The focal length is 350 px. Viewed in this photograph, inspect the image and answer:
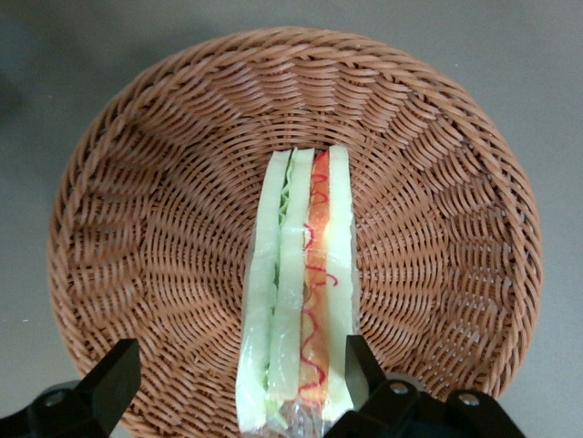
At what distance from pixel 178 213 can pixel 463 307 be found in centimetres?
20.5

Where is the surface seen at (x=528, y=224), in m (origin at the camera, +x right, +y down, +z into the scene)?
(0.132, 0.001, 0.197)

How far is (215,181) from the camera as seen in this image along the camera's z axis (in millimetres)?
237

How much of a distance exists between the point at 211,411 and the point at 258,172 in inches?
7.03

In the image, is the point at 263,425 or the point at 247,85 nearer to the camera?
the point at 263,425

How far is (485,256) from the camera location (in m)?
0.22

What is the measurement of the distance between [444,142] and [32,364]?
0.35 m

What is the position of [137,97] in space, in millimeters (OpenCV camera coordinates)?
(-84, -67, 188)

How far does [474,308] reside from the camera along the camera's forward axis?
231mm

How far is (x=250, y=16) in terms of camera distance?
0.23 meters

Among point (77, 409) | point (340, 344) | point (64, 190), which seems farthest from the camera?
point (64, 190)

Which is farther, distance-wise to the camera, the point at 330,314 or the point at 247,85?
the point at 247,85

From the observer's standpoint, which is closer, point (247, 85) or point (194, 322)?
point (247, 85)

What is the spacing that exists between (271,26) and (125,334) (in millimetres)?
231

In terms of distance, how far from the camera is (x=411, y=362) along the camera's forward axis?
0.855ft

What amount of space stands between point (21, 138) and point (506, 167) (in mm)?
314

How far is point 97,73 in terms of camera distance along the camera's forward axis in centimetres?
23.8

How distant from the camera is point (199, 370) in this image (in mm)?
272

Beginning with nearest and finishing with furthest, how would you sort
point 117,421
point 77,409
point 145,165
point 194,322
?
point 77,409 → point 117,421 → point 145,165 → point 194,322

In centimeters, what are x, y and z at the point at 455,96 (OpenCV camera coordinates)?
(8.4, -6.7, 18.4)

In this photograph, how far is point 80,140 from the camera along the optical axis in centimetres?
19.4

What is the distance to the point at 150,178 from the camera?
0.23m

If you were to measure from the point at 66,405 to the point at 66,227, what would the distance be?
0.13 metres
